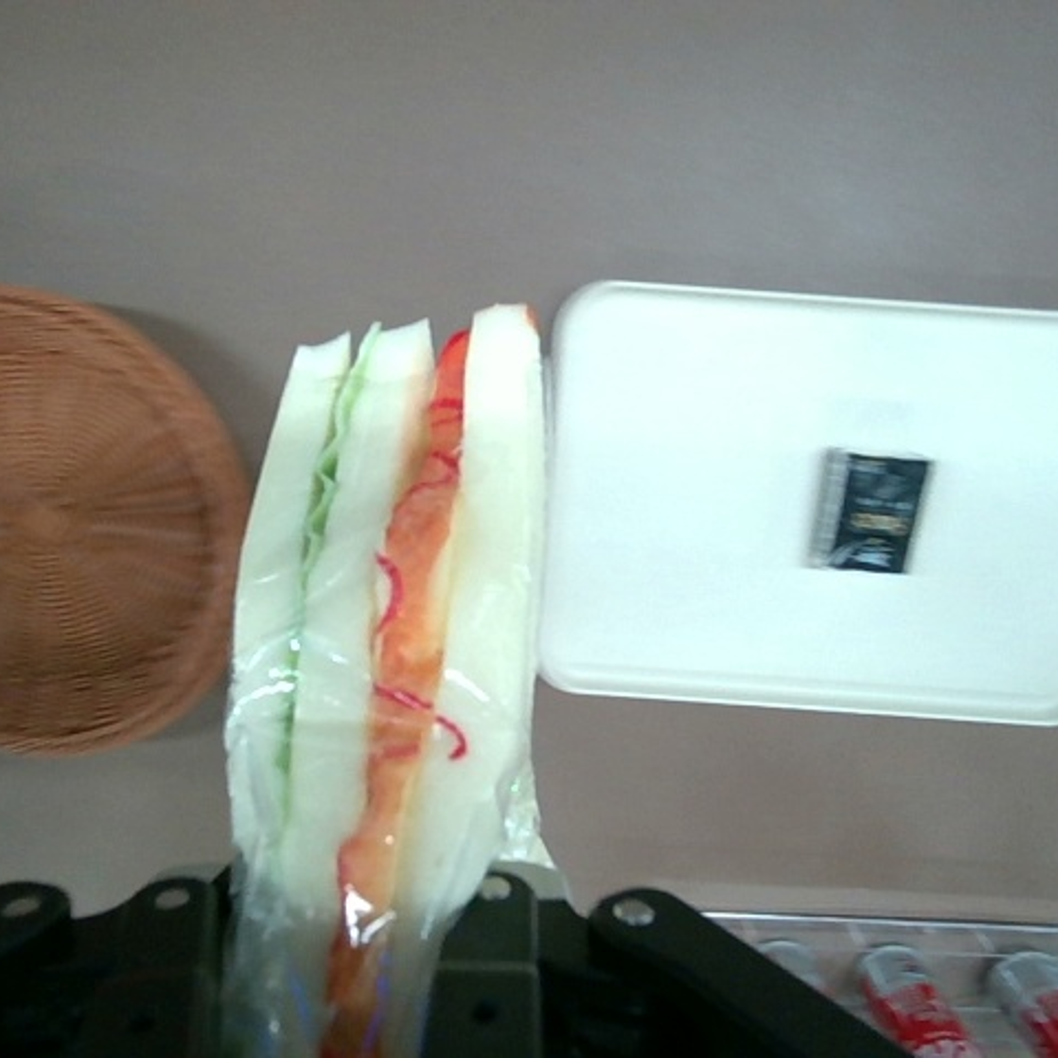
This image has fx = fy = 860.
- If the sandwich and the small dark packet near (873, 508) were packed in a box in reverse order from how the photo shows them, which side would the small dark packet near (873, 508) be on, right or left?
- Left
- From the camera's spot, on which side of the small dark packet near (873, 508) should I tell someone to look for the sandwich, right or left?
- Left
- Does a rightward nudge carry the cream tray near (704, 508) away from the centre or toward the centre of the image?
- Away from the centre
- Between the cream tray near (704, 508) and the image centre, which has the smaller pixel x-coordinate, the object or the centre?
- The centre
